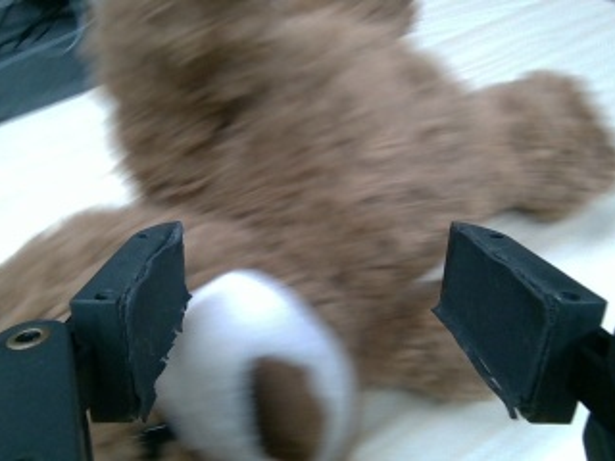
Input: Looking at this photo, is the point at (506, 421) or the point at (148, 350) farther from where the picture was taken?
a) the point at (148, 350)
b) the point at (506, 421)
Output: b
Input: Looking at this photo, is the point at (64, 121) or the point at (562, 346) farther from where the picture was taken?
a) the point at (64, 121)
b) the point at (562, 346)
Output: a
Input: Looking at this photo, is the point at (489, 35) or the point at (108, 362) farther from where the picture was taken?
a) the point at (489, 35)
b) the point at (108, 362)
Output: a
Input: How far apart are the point at (489, 35) and the point at (64, 121) in real space, point to point?
a) 0.373 m
b) 0.222 m
Output: a
